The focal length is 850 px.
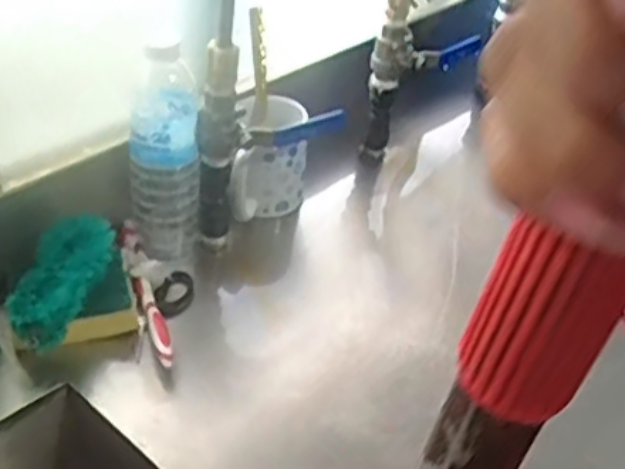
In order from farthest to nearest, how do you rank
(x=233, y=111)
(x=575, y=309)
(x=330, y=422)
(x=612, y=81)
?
(x=233, y=111)
(x=330, y=422)
(x=575, y=309)
(x=612, y=81)

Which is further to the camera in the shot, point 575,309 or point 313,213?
point 313,213

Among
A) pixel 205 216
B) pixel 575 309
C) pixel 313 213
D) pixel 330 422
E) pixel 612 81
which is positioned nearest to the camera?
pixel 612 81

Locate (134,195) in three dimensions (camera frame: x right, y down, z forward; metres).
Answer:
(-0.157, -0.034, 0.742)

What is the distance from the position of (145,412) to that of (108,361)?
6.0 cm

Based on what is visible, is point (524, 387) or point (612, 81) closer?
point (612, 81)

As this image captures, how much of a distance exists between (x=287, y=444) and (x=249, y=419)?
3.5 cm

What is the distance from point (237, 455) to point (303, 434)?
4.8cm

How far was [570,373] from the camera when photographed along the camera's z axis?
0.20 metres

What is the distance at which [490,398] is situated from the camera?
20.4cm

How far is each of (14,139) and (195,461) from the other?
1.176 feet

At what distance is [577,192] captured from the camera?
15.8 centimetres

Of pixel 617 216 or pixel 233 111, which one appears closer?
pixel 617 216

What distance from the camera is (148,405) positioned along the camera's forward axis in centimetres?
65.6

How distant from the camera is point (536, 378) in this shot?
0.642ft

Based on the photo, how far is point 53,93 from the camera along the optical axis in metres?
0.76

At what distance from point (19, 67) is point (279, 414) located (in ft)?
1.28

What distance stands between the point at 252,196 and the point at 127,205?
4.58 inches

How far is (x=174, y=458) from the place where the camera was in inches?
23.96

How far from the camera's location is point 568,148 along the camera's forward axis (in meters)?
0.15

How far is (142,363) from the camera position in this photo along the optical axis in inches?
26.89

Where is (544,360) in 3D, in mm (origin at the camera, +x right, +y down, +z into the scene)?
(53, 29, 193)

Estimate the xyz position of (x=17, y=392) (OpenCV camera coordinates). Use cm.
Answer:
(-23.8, 12.8, 68.1)
